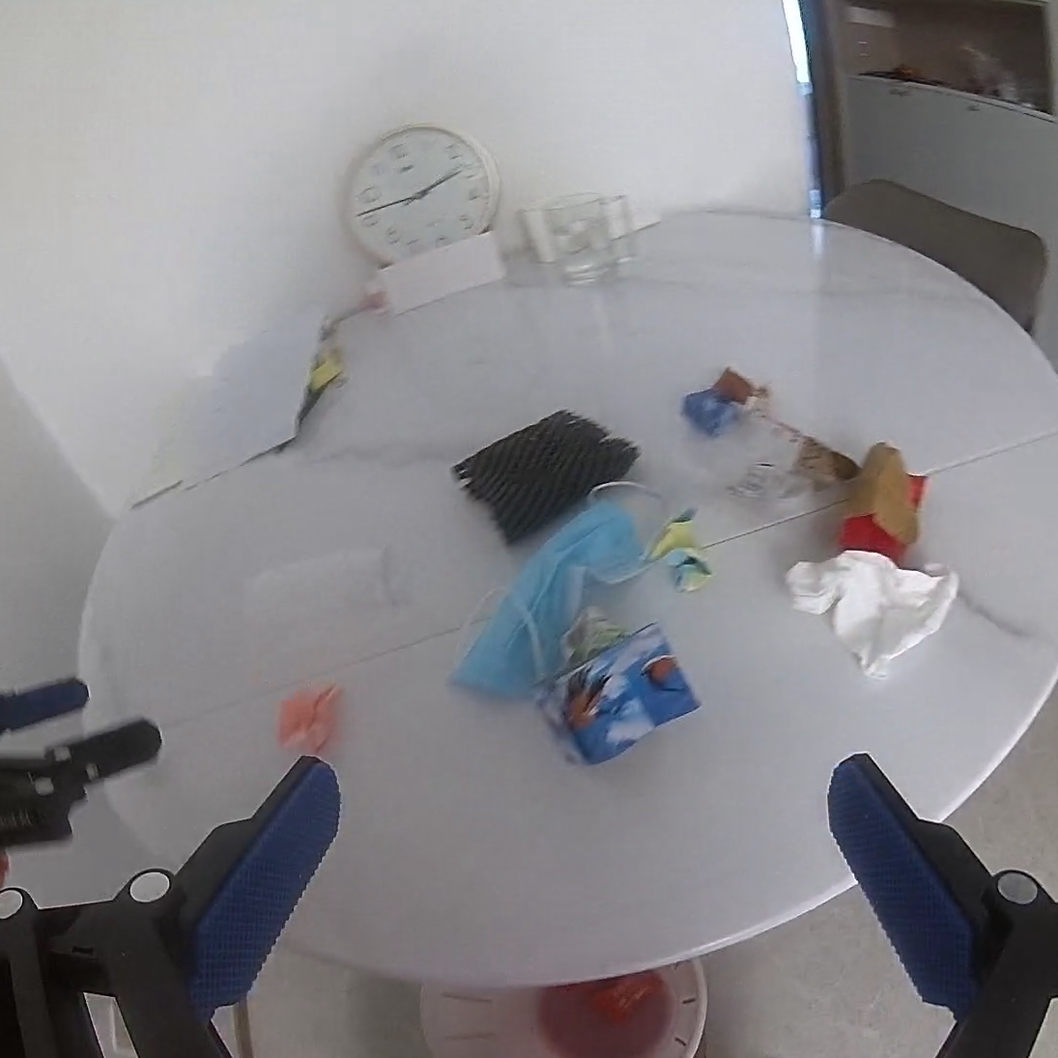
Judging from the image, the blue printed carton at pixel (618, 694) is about 72mm long.
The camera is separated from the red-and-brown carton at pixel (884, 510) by 337mm.
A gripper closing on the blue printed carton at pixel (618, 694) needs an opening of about 50mm.
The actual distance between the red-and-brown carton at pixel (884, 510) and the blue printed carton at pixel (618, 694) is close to 203mm.
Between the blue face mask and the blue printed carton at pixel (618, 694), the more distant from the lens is the blue face mask.
